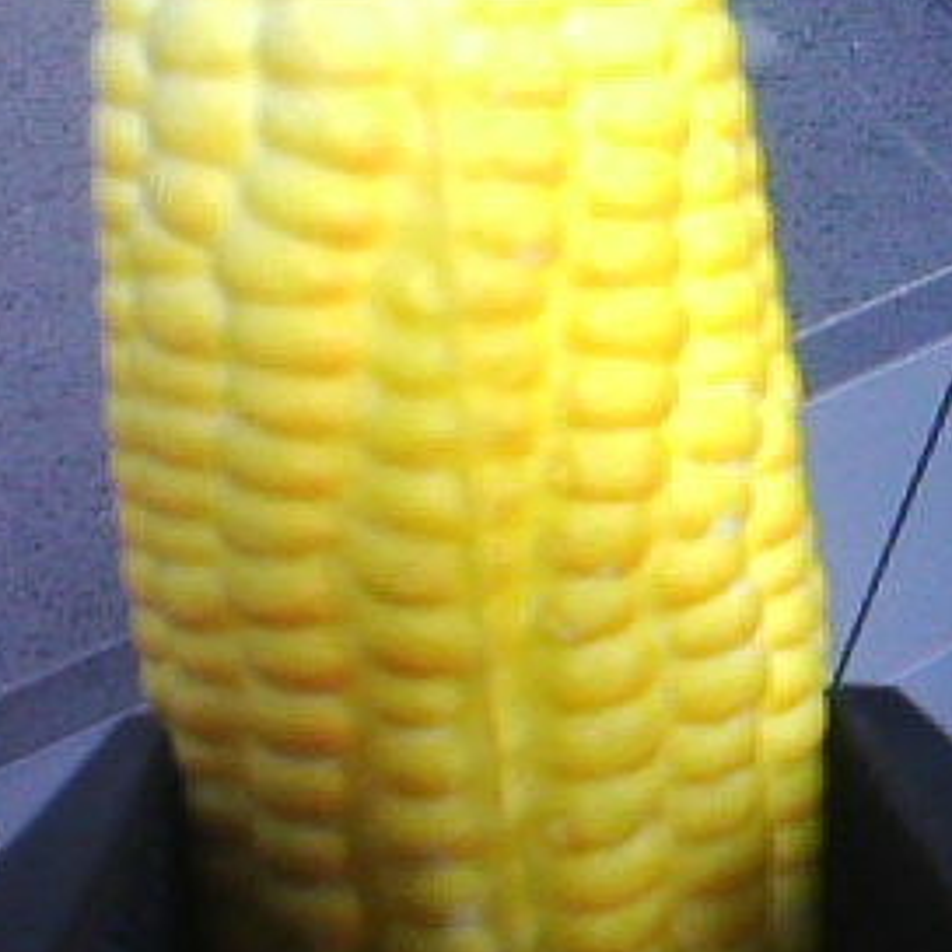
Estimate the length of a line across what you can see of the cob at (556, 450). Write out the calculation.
Actual span ≈ 3.8 cm
Opposite edges: (122, 487), (795, 430)
Span in pixels = sqrt((795 - 122)^2 + (487 - 430)^2) = 675 px
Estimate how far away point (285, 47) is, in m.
0.084
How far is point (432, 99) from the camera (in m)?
0.083
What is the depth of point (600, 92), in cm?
8.6
